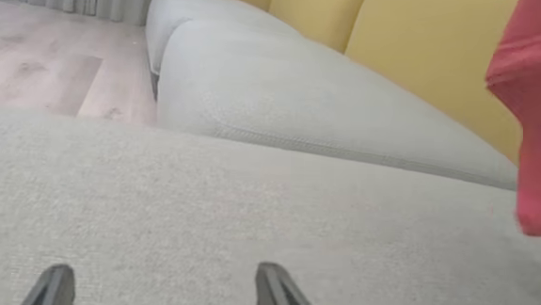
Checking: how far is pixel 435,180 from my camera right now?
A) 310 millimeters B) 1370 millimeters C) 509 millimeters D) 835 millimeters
C) 509 millimeters
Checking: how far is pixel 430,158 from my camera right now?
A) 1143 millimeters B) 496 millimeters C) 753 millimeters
C) 753 millimeters
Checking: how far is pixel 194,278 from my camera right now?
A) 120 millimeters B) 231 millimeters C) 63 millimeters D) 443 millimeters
B) 231 millimeters
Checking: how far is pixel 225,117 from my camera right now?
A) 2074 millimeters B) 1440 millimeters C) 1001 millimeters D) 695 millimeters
D) 695 millimeters
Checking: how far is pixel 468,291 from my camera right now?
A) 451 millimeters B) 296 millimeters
B) 296 millimeters
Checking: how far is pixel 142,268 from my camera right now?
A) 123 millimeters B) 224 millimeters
B) 224 millimeters
